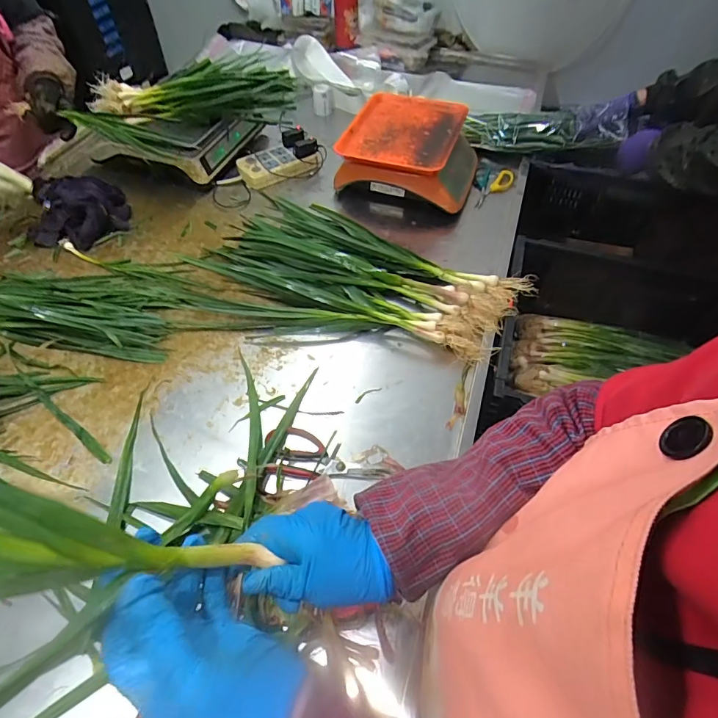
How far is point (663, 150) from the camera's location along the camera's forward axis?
82.3 centimetres

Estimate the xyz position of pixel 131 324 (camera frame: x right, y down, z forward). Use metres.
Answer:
(-0.380, -0.057, 0.733)

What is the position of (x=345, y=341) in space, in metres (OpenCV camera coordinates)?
(-0.025, -0.032, 0.792)

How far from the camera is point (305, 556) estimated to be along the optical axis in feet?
1.136

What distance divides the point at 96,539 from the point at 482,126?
116.5 cm

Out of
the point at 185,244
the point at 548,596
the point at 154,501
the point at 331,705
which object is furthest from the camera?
the point at 185,244

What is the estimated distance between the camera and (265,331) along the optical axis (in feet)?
2.535

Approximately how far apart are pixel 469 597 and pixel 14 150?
1.313 meters

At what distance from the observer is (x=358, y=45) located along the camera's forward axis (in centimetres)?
139.8

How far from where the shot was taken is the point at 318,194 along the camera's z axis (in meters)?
1.009

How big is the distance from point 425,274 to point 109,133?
2.279 ft

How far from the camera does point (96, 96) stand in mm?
974

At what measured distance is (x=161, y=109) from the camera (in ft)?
3.282

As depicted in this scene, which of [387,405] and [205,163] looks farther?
[205,163]

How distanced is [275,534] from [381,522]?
0.085 meters

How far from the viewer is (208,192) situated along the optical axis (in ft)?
3.328

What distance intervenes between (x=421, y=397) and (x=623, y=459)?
0.451 m

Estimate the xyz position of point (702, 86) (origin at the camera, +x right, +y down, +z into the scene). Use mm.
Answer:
(718, -569, 915)

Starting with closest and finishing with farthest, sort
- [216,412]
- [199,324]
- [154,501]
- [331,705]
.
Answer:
[331,705] → [154,501] → [216,412] → [199,324]

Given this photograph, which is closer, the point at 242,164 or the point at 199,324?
the point at 199,324

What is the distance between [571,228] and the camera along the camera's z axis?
1.411 metres

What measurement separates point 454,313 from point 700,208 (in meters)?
0.445
